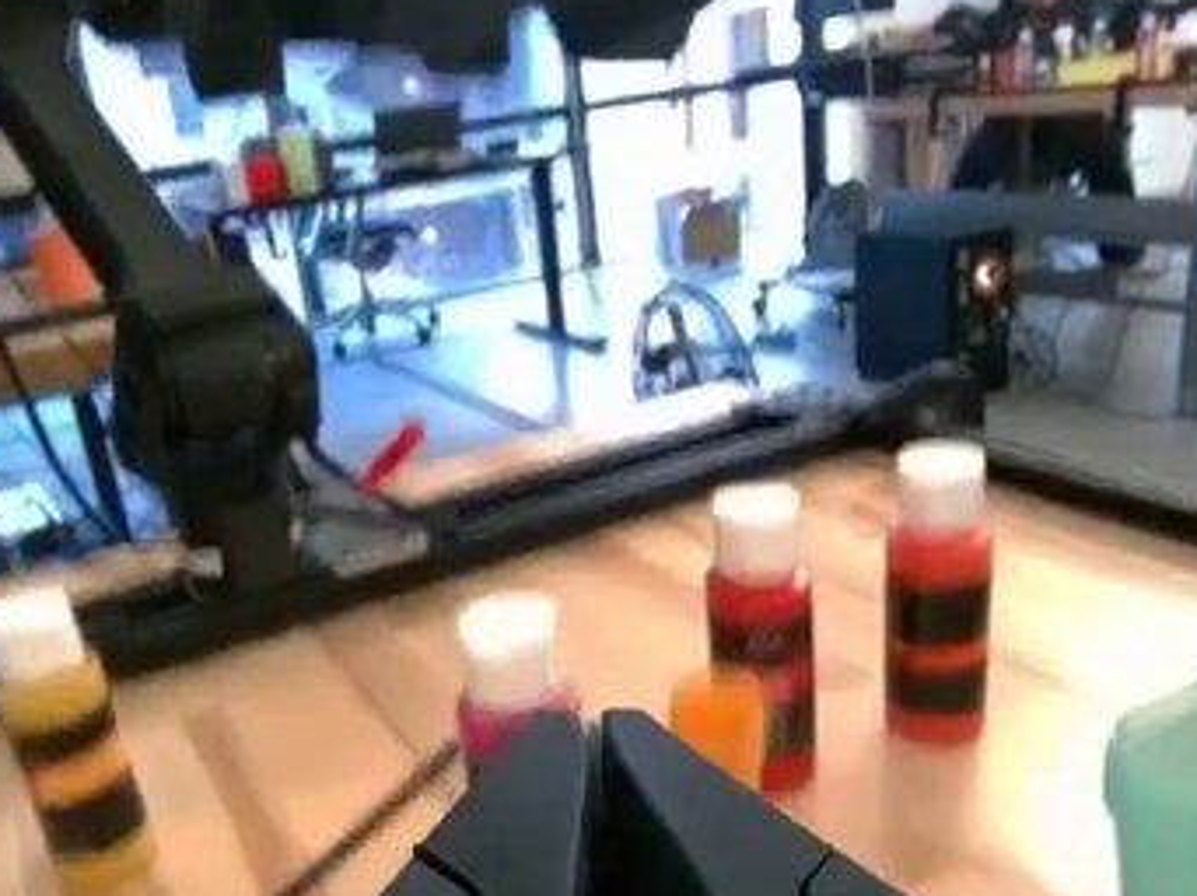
- Suppose the pink bottle at (505, 624) is dragged straight away from the yellow-orange bottle at (57, 694). Which way does it move in the camera's view, right or left?
- Right
- Between saying the yellow-orange bottle at (57, 694) is on the photo's right and saying it is on the photo's left, which is the mistake, the second or the first?
- The first
